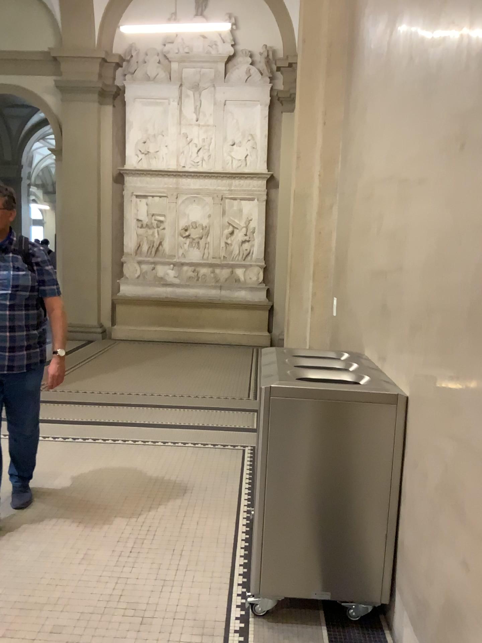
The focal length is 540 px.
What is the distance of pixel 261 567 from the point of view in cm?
221

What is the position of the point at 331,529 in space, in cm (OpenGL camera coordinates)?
(36, -86, -219)

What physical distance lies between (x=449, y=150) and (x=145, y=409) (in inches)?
147

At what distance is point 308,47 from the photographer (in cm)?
460

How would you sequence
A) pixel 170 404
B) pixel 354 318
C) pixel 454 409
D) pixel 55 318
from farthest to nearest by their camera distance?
pixel 170 404, pixel 354 318, pixel 55 318, pixel 454 409

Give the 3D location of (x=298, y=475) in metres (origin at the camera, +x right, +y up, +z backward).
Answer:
(0.23, -0.63, -2.17)

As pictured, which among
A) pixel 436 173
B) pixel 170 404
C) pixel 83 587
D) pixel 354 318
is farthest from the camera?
pixel 170 404

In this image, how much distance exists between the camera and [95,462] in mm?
3846

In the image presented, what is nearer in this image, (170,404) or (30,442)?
(30,442)

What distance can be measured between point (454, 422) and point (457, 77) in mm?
1072

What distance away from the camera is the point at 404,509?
6.77ft

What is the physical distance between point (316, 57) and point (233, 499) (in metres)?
3.54

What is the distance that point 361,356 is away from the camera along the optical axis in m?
3.07

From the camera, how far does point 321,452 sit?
2.15 metres

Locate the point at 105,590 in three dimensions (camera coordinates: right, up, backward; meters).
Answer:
(-0.61, -1.21, -2.41)

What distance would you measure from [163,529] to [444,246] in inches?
83.8

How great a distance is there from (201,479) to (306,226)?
228 cm

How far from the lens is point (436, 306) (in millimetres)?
1808

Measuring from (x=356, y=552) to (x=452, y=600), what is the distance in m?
0.69

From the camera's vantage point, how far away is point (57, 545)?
2760 mm

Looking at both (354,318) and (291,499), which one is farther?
(354,318)

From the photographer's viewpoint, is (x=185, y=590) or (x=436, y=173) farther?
(x=185, y=590)

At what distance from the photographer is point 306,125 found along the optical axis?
15.4 feet
